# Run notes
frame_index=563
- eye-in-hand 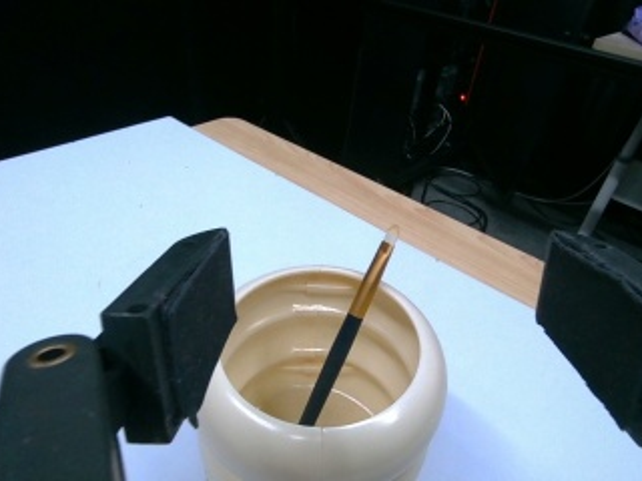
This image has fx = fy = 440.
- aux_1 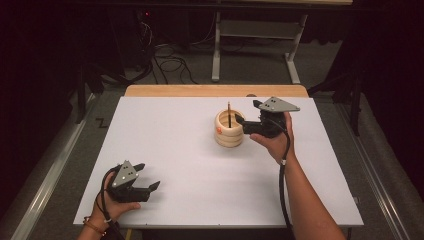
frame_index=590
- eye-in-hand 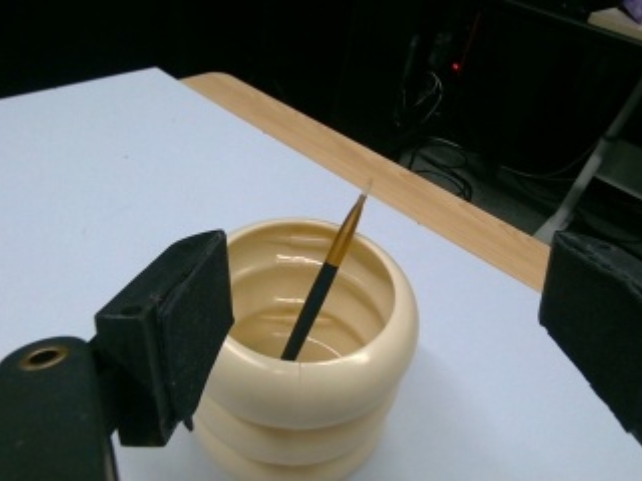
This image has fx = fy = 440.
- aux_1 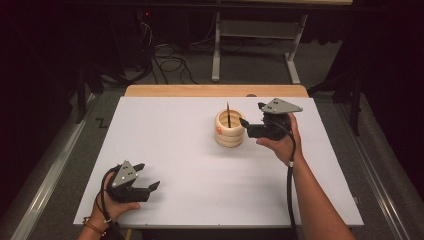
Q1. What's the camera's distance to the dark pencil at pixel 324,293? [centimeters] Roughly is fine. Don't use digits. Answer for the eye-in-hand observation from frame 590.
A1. Twenty centimetres.

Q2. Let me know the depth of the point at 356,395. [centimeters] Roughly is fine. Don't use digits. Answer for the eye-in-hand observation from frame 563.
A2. Twenty-five centimetres.

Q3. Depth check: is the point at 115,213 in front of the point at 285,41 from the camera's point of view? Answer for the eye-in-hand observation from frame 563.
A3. Yes.

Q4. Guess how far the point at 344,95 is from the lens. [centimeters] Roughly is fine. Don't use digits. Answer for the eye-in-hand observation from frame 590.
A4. One hundred forty-one centimetres.

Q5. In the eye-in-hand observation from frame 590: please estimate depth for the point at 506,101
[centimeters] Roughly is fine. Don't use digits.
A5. One hundred sixty centimetres.

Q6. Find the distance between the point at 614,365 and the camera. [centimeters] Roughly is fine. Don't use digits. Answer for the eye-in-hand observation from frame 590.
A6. Seven centimetres.

